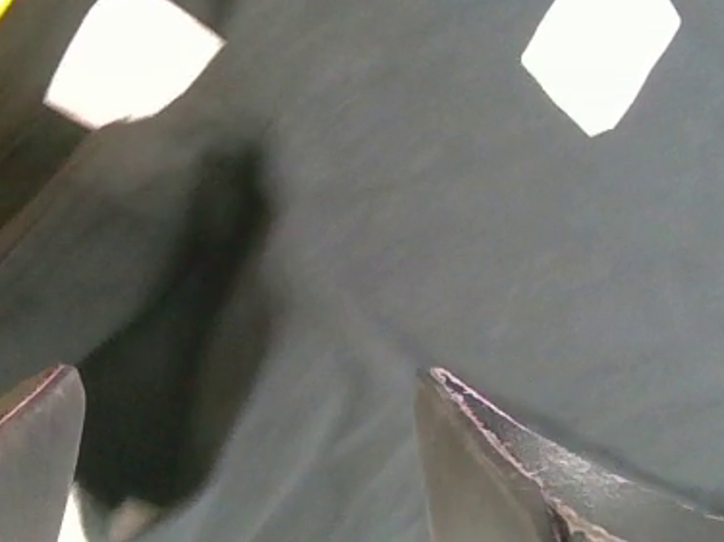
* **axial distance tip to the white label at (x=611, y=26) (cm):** 15
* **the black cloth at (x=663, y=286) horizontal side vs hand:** right
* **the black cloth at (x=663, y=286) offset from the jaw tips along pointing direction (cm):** 13
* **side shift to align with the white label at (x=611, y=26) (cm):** right by 12
